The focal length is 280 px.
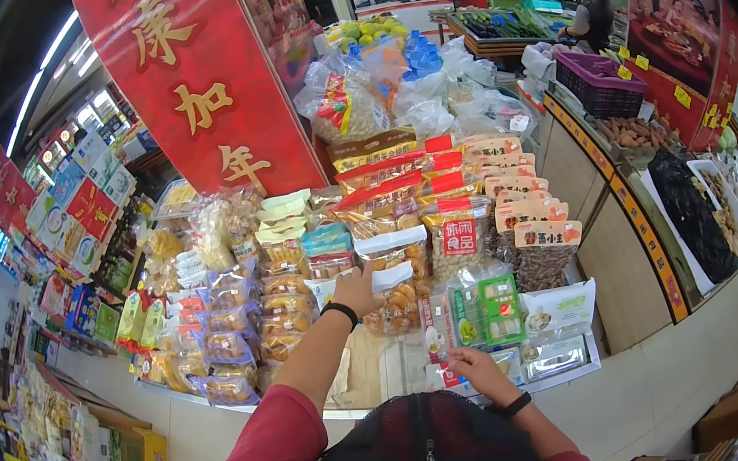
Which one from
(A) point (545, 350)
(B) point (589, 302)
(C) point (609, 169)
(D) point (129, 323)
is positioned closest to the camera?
(B) point (589, 302)

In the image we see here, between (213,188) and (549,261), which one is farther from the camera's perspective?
(213,188)

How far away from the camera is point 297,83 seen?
0.729 metres

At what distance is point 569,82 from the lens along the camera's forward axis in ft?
3.420

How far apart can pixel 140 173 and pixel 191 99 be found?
2533 millimetres

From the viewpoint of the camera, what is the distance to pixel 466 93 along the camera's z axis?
3.491 ft

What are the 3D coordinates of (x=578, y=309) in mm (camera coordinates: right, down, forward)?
(478, 176, 494)

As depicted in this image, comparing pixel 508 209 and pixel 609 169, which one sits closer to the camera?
pixel 508 209

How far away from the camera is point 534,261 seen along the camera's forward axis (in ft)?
1.965

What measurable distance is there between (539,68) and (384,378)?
5.796ft

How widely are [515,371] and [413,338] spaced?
11.03 inches

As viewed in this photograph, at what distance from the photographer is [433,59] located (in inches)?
47.03

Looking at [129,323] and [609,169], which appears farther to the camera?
[609,169]

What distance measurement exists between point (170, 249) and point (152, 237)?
90mm

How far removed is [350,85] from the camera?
860mm

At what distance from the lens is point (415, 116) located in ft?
2.908

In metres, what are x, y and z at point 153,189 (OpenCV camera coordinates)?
(-2.378, -0.476, 2.445)

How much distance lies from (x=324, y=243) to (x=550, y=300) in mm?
603

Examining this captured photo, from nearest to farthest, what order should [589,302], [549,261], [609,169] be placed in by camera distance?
[589,302], [549,261], [609,169]

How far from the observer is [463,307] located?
65.5 centimetres

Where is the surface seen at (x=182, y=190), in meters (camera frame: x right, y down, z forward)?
(-0.797, -0.176, 1.010)

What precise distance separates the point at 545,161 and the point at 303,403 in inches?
73.11

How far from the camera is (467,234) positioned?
27.08 inches
